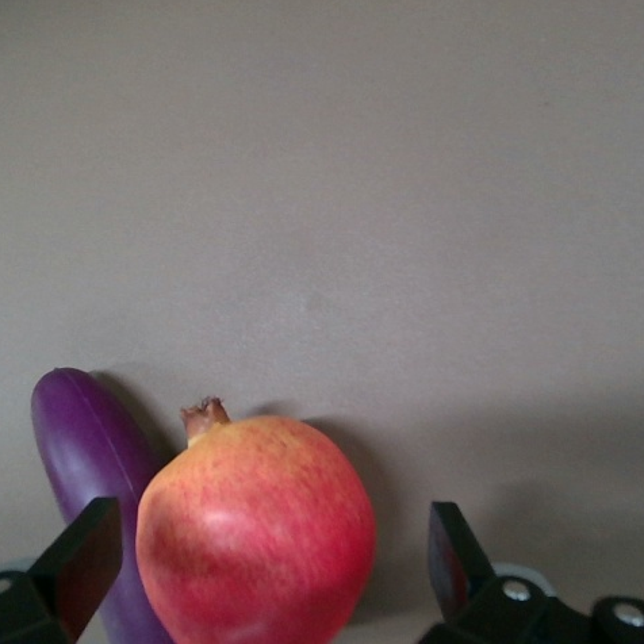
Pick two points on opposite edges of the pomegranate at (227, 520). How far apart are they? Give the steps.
True size ≈ 7.3 cm
Edges: (138, 520), (374, 520)
Size in the image = 374 − 138 = 236 px
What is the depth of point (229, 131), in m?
0.236
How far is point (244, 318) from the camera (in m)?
0.225
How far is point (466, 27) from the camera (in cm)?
21.2
